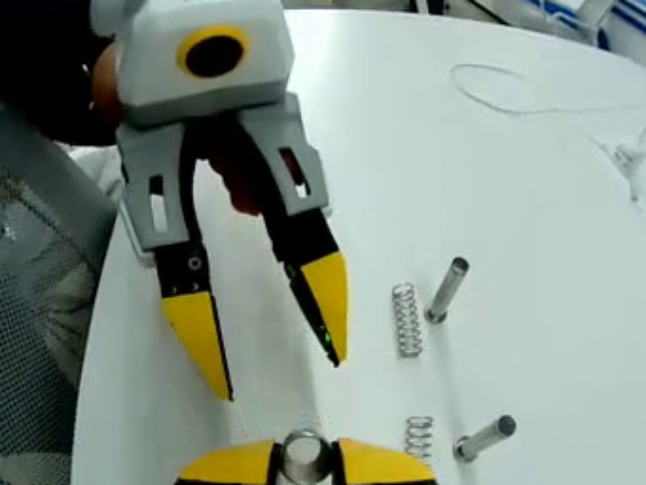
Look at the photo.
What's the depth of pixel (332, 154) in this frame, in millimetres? about 390 mm
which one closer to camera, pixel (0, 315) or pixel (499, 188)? pixel (0, 315)
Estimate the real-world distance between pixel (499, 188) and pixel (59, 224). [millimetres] about 404 mm
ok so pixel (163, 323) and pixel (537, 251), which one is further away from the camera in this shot pixel (537, 251)
